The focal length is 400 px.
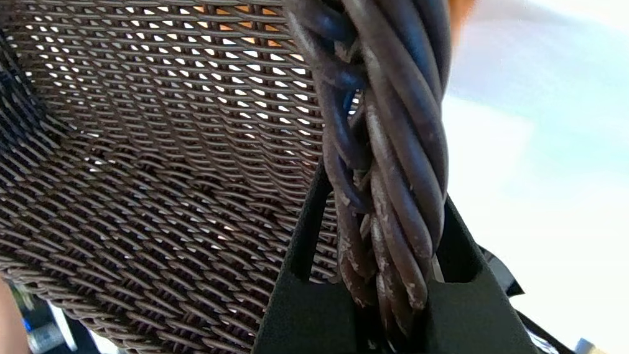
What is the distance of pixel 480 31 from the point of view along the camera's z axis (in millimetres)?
312

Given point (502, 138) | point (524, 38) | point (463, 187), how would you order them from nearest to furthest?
point (524, 38)
point (502, 138)
point (463, 187)

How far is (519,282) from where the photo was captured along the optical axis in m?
0.346

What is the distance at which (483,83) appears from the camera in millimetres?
322

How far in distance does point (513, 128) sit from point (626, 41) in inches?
3.64

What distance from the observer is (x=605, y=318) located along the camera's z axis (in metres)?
0.301

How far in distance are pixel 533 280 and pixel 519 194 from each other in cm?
7.7

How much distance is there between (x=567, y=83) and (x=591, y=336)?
202mm

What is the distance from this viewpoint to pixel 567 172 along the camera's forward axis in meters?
0.293

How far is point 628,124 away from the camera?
0.258 meters

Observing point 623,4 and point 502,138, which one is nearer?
point 623,4

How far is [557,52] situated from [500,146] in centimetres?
8.3

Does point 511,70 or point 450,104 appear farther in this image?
point 450,104

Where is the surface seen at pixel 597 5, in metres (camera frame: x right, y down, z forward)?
(0.185, -0.112, 0.252)

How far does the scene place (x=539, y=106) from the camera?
0.295m

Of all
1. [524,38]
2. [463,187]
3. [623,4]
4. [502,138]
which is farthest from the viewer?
[463,187]

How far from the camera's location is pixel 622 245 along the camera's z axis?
0.279 metres

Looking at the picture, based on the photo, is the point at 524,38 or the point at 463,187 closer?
the point at 524,38

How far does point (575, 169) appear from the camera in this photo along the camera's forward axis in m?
0.288

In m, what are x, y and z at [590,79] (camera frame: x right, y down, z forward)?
(0.190, -0.067, 0.266)

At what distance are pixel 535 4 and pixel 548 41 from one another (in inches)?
1.11

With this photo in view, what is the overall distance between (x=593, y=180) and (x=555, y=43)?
10.2cm

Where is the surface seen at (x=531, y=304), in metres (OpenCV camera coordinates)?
(0.190, 0.112, 0.343)
